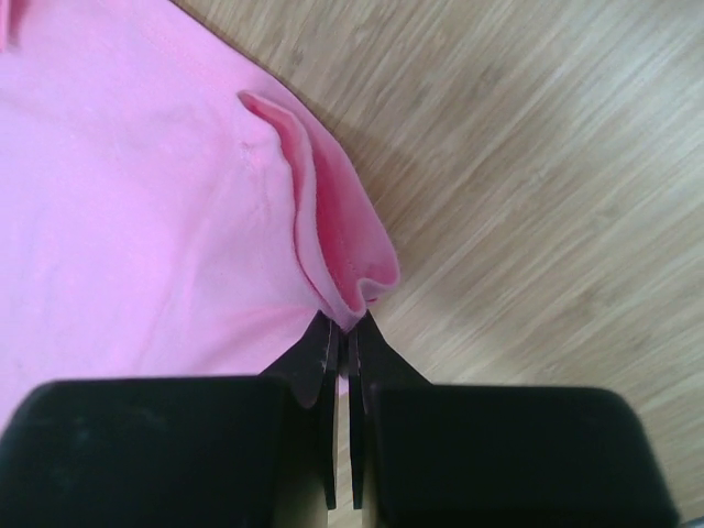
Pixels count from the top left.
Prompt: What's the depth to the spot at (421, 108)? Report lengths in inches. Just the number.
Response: 6.8

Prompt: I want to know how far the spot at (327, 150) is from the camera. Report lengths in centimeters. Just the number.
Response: 18.9

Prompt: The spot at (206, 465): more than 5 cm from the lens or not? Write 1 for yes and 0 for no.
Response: 0

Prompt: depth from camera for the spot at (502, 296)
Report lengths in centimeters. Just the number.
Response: 19.1

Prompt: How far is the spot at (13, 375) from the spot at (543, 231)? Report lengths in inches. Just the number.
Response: 16.3

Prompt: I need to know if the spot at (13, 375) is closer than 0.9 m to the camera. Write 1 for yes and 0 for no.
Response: 1

